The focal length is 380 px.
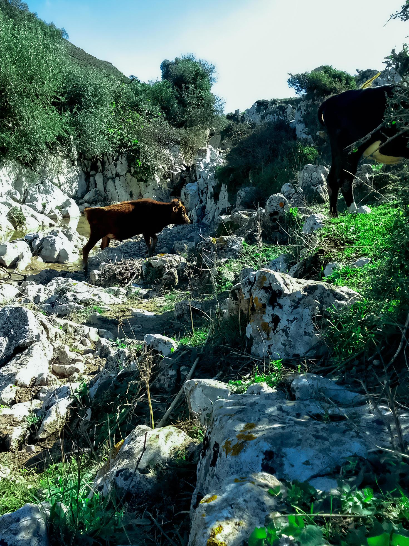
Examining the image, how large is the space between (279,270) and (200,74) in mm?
28369

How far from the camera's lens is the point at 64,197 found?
64.1ft

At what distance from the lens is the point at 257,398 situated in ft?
6.60

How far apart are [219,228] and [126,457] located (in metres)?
8.37

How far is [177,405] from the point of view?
2916 mm

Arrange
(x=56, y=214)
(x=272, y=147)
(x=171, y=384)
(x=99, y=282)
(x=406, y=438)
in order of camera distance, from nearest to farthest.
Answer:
(x=406, y=438) → (x=171, y=384) → (x=99, y=282) → (x=272, y=147) → (x=56, y=214)

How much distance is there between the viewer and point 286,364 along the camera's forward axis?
2.92 m

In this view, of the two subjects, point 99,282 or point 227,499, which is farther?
point 99,282

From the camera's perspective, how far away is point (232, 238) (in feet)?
25.8

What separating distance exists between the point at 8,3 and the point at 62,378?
1548 inches

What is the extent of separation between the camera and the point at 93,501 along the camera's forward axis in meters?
1.84

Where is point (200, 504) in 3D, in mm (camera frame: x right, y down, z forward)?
(-13, 748, 1221)

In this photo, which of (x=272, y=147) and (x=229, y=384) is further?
(x=272, y=147)

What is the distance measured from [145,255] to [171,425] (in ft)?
31.5

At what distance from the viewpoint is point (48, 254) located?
12.1m

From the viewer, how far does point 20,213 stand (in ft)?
53.0

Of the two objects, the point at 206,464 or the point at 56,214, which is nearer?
the point at 206,464

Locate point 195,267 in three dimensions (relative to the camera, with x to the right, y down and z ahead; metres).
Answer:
(-0.20, -0.11, 7.92)

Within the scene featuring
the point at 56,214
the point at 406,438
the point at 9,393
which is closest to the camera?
the point at 406,438

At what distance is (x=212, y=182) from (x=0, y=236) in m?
8.46

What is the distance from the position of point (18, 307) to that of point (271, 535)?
15.8ft

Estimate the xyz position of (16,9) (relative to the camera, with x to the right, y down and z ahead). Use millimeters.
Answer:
(-15551, -21777, 31328)

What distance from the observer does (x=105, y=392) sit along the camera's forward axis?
3441mm
